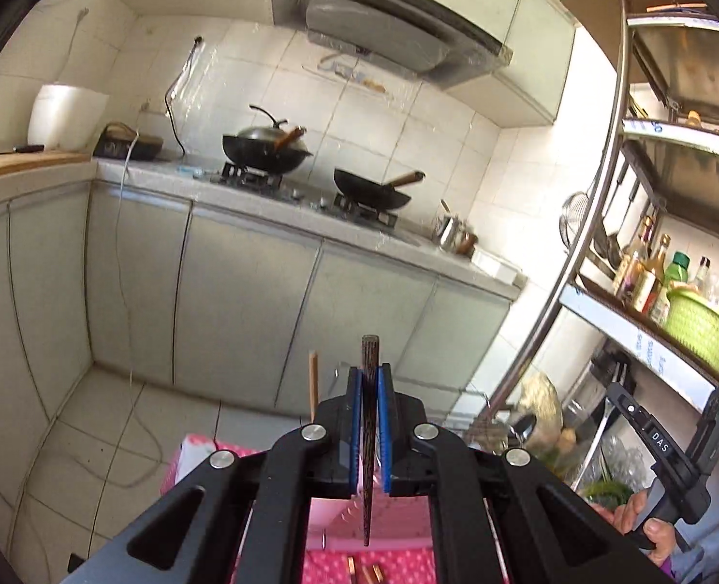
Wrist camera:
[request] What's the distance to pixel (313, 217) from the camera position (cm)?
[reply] In camera coordinates, pixel (313, 217) has a depth of 77.8 cm.
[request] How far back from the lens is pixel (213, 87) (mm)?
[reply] Pixel (213, 87) appears at a camera distance of 972 mm.
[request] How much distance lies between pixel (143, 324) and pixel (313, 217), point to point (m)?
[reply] Measured in 3D, the distance from pixel (143, 324) to pixel (313, 217) is 0.655 m.
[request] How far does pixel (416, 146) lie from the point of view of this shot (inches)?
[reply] The camera sees pixel (416, 146) at a depth of 50.8 in.
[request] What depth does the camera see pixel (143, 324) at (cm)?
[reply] In this image, the depth of pixel (143, 324) is roughly 78.0 cm.
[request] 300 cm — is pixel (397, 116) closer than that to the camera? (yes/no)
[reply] Yes
